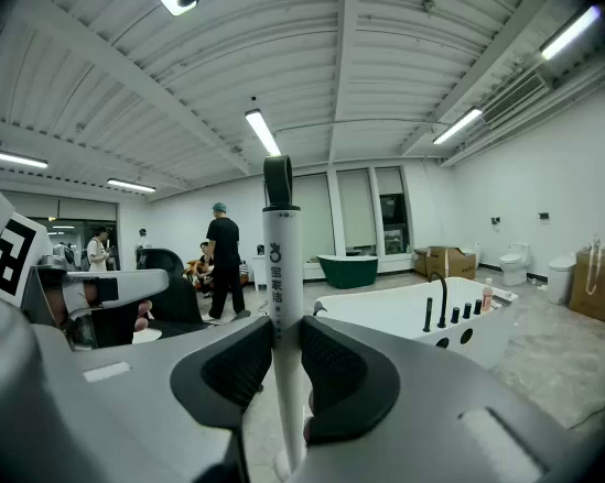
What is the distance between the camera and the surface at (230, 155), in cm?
250.6 centimetres
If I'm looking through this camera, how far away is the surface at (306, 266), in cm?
363.0 centimetres
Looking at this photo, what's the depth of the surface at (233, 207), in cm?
368.0 centimetres
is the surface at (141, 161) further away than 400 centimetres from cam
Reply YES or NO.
NO
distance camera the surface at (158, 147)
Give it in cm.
185.6 centimetres
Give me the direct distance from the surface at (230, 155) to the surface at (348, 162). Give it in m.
2.502 metres
